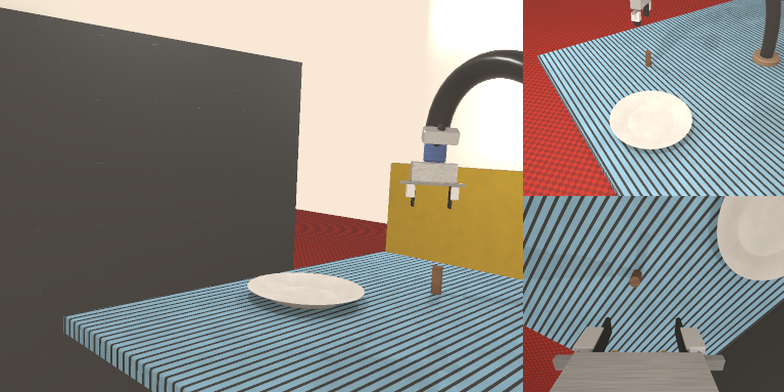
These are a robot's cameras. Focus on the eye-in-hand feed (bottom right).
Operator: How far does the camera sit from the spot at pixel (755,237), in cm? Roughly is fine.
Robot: 28
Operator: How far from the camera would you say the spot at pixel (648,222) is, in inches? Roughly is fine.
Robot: 10
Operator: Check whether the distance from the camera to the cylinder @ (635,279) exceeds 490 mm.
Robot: No.
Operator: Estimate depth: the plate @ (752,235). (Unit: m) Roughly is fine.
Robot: 0.28
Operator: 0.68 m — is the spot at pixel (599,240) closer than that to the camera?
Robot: Yes.
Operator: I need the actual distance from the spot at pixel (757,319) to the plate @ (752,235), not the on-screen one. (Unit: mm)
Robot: 201
